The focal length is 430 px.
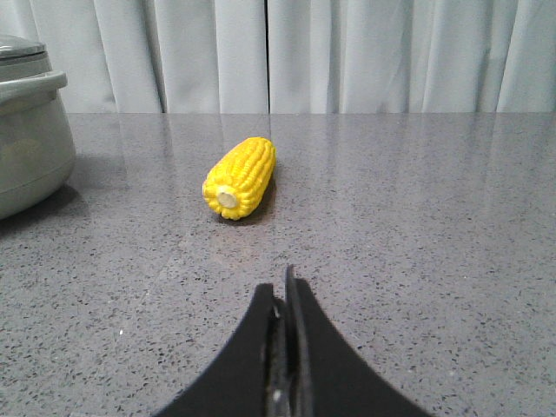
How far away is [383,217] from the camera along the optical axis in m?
0.376

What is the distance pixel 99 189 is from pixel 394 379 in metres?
0.359

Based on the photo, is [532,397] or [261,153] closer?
[532,397]

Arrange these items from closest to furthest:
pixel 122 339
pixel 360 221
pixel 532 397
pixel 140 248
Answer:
pixel 532 397 → pixel 122 339 → pixel 140 248 → pixel 360 221

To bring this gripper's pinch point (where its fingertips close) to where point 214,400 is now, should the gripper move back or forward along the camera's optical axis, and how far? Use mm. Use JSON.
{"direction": "back", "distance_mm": 51}

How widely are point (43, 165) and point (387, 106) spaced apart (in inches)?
22.10

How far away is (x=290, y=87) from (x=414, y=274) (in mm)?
531

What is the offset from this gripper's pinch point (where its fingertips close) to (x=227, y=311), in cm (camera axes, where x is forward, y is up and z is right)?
(14.8, -3.8, -3.3)

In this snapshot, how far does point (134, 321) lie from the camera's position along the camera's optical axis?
25.9 cm

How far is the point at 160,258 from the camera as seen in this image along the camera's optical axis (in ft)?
1.064

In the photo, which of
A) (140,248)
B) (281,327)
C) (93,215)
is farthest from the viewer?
(93,215)

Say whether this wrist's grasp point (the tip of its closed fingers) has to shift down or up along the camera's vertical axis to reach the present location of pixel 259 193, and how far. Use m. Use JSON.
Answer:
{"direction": "up", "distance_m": 0.036}

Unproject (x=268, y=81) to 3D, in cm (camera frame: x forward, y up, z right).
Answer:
(76.4, 20.9, -1.3)

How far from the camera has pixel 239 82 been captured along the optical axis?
76.2 cm

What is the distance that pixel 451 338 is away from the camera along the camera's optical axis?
0.238 m

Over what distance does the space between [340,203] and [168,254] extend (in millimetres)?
168

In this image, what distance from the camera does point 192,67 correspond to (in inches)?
30.08

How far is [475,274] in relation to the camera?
0.294 metres

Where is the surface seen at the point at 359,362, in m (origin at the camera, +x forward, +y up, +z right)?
(0.076, -0.029, 0.015)

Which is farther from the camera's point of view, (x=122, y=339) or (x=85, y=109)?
(x=85, y=109)

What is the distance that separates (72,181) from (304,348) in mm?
468

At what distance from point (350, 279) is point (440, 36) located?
1.808 feet

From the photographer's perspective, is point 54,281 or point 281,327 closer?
point 281,327

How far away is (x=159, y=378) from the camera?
0.715ft

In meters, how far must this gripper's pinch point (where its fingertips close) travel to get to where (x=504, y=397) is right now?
0.147

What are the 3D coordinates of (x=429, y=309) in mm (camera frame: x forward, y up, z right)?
(260, -67, 93)

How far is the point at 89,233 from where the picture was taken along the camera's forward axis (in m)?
0.366
